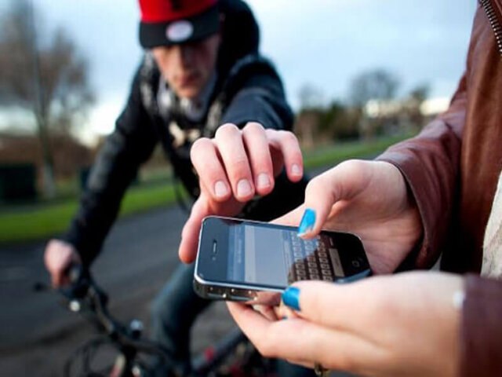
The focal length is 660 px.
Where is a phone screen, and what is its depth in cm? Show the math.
Position in the image: (280, 256)
Edge pixels: (228, 253), (341, 262)
Apparent span = √((341 - 228)² + (262 - 253)²) = 113 px
True span ≈ 7.1 cm
Distance = focal length · true span / apparent span = 660 · 7.1 / 113 = 41.5 cm
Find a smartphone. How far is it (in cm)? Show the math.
Position in the image: (271, 260)
Edge pixels: (195, 261), (366, 258)
Apparent span = √((366 - 195)² + (261 - 258)²) = 171 px
True span ≈ 10.6 cm
Distance = focal length · true span / apparent span = 660 · 10.6 / 171 = 40.9 cm
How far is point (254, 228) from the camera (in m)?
0.445
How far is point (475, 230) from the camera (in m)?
0.432
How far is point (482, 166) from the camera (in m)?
0.430
